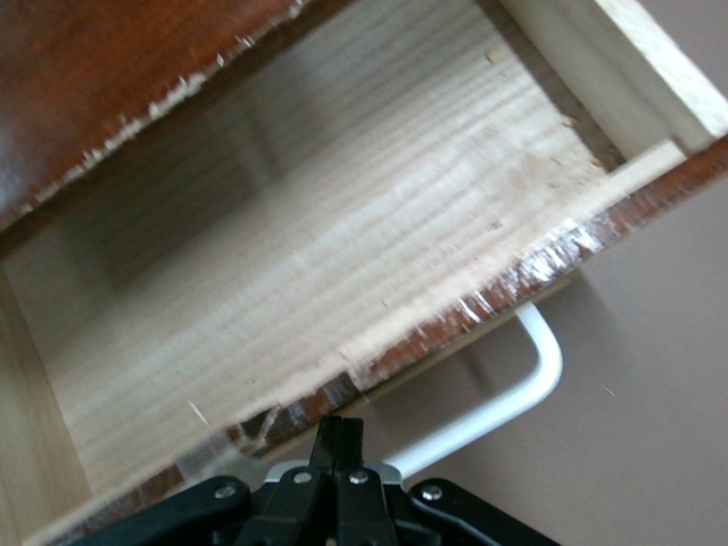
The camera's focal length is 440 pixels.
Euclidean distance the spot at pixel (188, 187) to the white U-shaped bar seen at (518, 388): 23cm
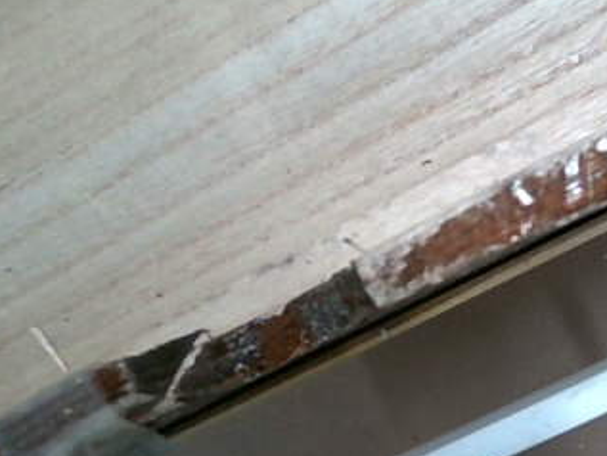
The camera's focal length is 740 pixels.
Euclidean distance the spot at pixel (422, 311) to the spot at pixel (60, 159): 11cm
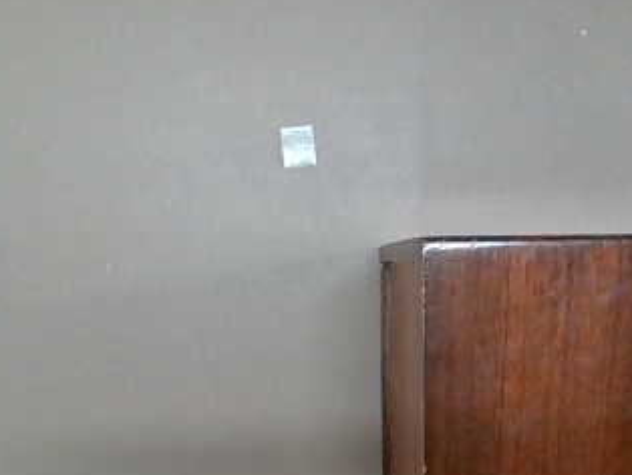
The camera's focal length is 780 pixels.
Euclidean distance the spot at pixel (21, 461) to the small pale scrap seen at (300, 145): 32cm
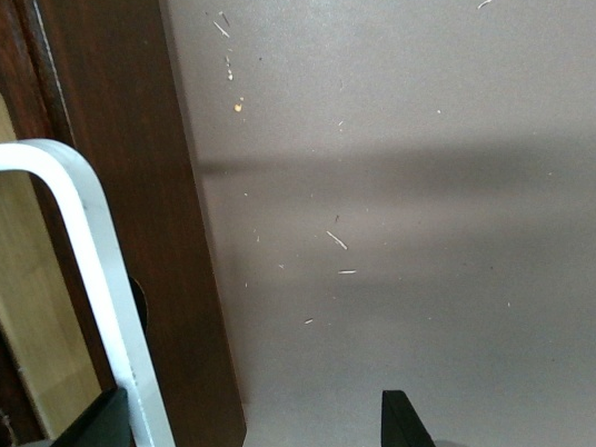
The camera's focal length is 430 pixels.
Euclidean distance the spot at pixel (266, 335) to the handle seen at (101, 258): 20cm
